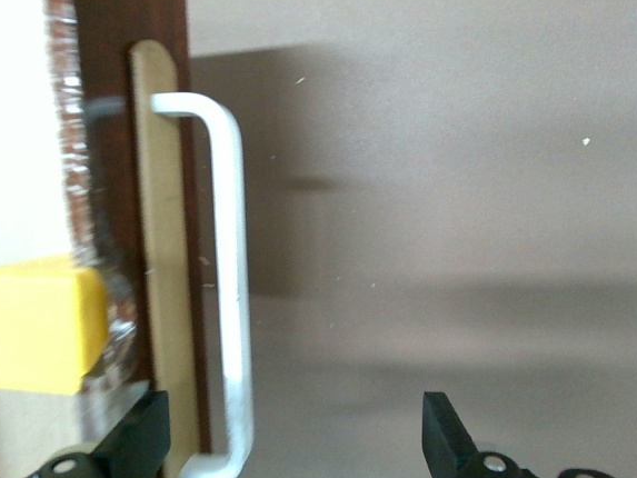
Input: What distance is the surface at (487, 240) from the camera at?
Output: 281 millimeters
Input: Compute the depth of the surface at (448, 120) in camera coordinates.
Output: 279 millimeters
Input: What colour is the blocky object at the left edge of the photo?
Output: Yellow.
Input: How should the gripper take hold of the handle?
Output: Close around its long upright bar.
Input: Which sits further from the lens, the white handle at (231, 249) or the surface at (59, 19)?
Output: the white handle at (231, 249)
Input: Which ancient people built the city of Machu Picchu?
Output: The Inca.
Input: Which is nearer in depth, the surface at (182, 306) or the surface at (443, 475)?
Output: the surface at (443, 475)
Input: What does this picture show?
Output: A close view of a pale handle on a tan strip with dark brown edging, next to a plain grey surface and a yellow object, with black gripper fingers at the bottom.
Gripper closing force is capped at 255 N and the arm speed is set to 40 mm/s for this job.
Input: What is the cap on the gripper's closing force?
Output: The closing force is capped at 255 N.
